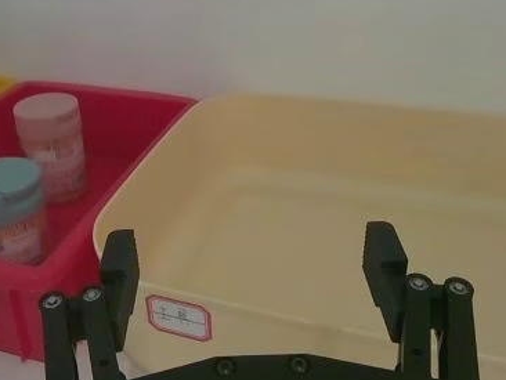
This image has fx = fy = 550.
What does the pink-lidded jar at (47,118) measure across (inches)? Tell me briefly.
About 1.7 in across.
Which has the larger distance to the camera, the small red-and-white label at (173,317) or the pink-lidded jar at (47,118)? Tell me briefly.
The pink-lidded jar is further away.
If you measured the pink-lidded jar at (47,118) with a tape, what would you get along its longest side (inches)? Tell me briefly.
Roughly 3.4 in.
